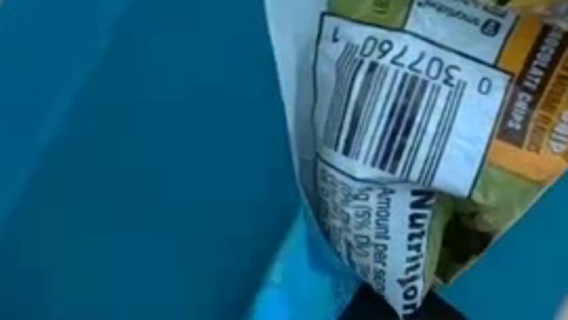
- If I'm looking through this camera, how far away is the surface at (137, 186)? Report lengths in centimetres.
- 18.5 cm
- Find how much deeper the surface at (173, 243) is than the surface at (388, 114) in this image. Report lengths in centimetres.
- 10.1 cm
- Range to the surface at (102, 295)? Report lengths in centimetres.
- 18.5 cm
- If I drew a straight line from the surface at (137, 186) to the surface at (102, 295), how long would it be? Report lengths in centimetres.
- 3.1 cm
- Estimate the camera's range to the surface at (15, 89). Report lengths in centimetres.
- 18.1 cm
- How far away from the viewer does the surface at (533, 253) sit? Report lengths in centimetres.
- 20.4 cm
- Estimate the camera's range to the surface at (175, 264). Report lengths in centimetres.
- 18.7 cm
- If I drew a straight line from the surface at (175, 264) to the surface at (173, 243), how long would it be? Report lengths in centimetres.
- 0.6 cm
